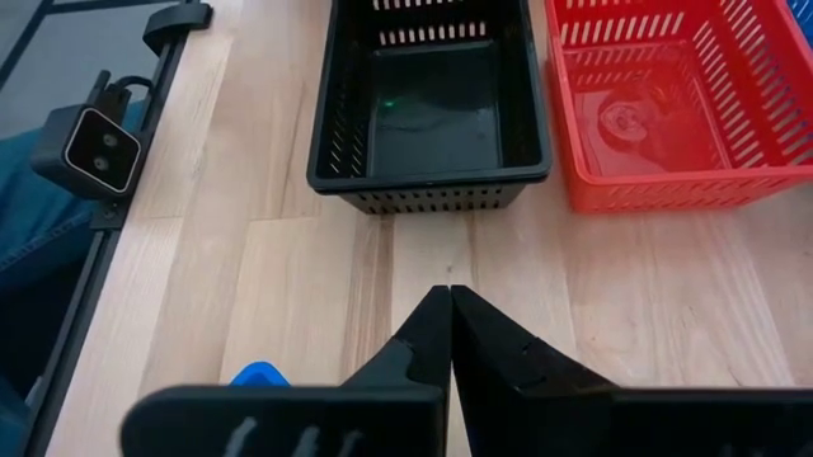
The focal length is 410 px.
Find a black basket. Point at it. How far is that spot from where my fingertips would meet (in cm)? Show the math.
Where the fingertips would meet: at (449, 300), depth ≈ 10.9 cm
Black basket: at (431, 102), depth ≈ 26.9 cm
Forward = object depth − fingertip depth = 26.9 − 10.9 = 16.0 cm
Right of the fingertips ≈ 0.4 cm
Down from the fingertips ≈ -10.2 cm
Total distance = √(forward² + right² + down²) = √(16.0² + 0.4² + (-10.2)²) = 19.0 cm
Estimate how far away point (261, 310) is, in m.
0.234
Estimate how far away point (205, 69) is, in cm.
32.5
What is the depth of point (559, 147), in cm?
24.7
